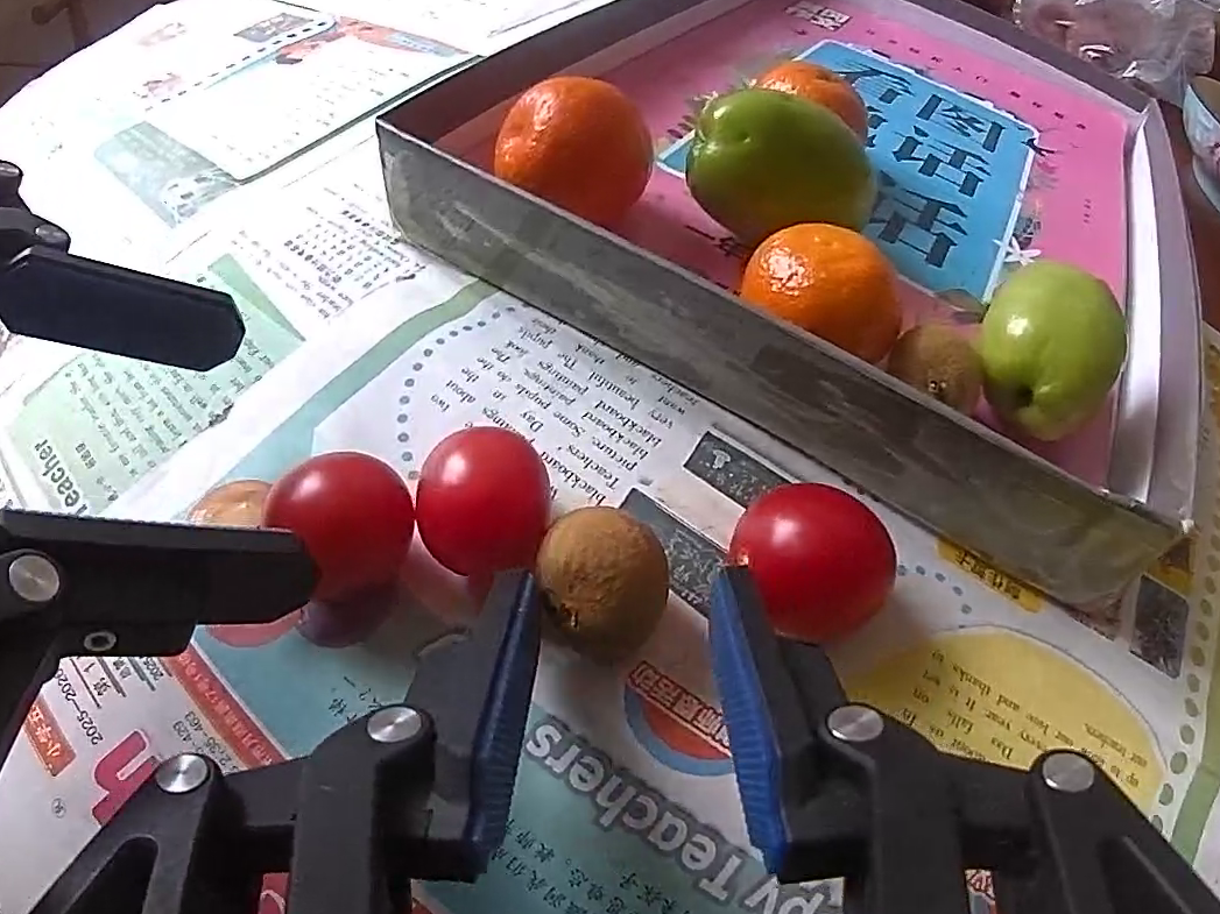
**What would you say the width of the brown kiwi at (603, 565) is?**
2.5 centimeters or so.

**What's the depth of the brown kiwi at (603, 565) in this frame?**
That's 12.2 centimeters.

